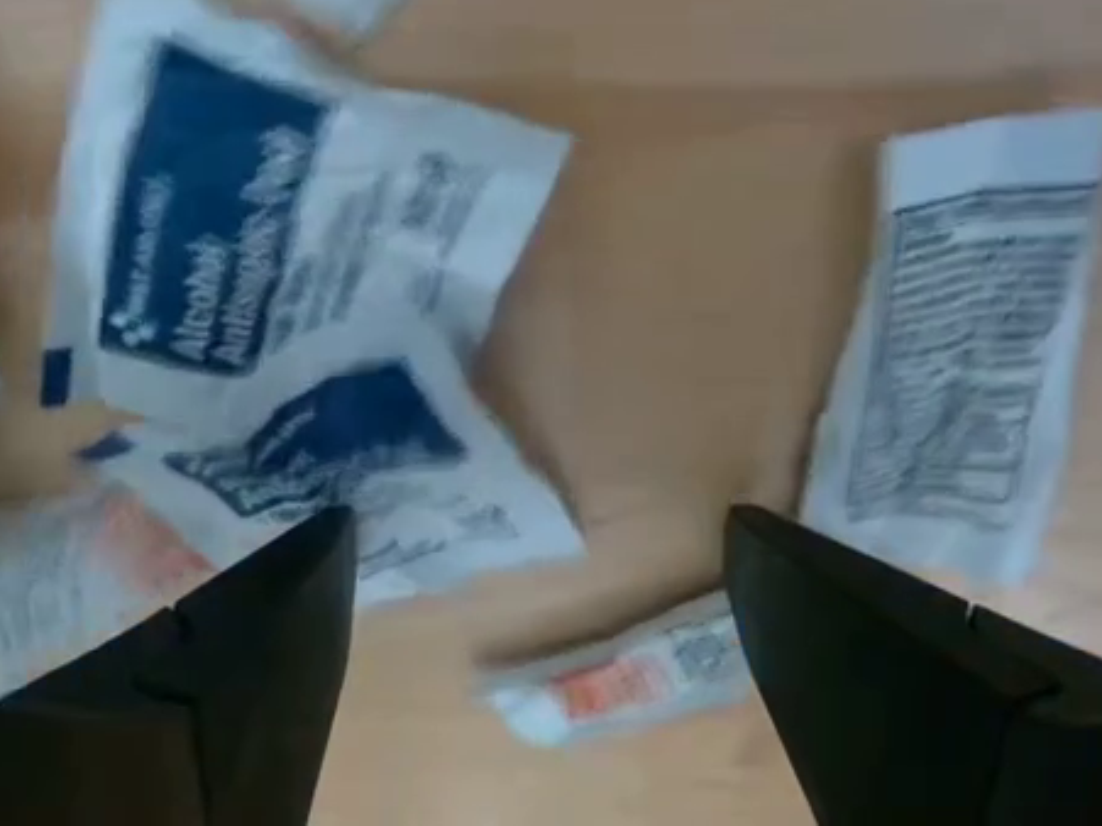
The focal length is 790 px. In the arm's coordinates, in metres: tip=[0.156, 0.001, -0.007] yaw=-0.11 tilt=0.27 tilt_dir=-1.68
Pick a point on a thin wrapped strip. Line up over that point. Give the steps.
Thin wrapped strip: at (626, 675)
Where the gripper would land: (536, 532)
Offset right in the picture ≈ 0.015 m
Offset up in the picture ≈ -0.029 m
Picture right, in the arm's axes = (cos(yaw), sin(yaw)) = (cos(-0.11), sin(-0.11)) = (0.994, -0.110)
Picture up, in the arm's axes = (-sin(yaw), cos(yaw)) = (0.110, 0.994)
Move = offset right × picture right + offset up × picture up = 0.015 × (0.994, -0.110) + (-0.029) × (0.110, 0.994) = (0.012, -0.030) m
Goal = tip + move = (0.156, 0.001) + (0.012, -0.030) = (0.168, -0.029) m
Length of the move = √(0.012² + (-0.030)²) = 0.032 m
Lined up before the move (within 0.02 m)? 0.032 ≥ 0.02, so no
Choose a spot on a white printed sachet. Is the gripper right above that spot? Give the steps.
White printed sachet: at (959, 348)
Where the gripper would land: (536, 532)
Offset right in the picture ≈ 0.047 m
Offset up in the picture ≈ 0.030 m
Picture right, in the arm's axes = (cos(yaw), sin(yaw)) = (cos(-0.11), sin(-0.11)) = (0.994, -0.110)
Picture up, in the arm's axes = (-sin(yaw), cos(yaw)) = (0.110, 0.994)
Move = offset right × picture right + offset up × picture up = 0.047 × (0.994, -0.110) + 0.030 × (0.110, 0.994) = (0.050, 0.025) m
Goal = tip + move = (0.156, 0.001) + (0.050, 0.025) = (0.206, 0.026) m
Length of the move = √(0.050² + 0.025²) = 0.056 m
Lined up (within 0.02 m)? 0.056 ≥ 0.02, so no
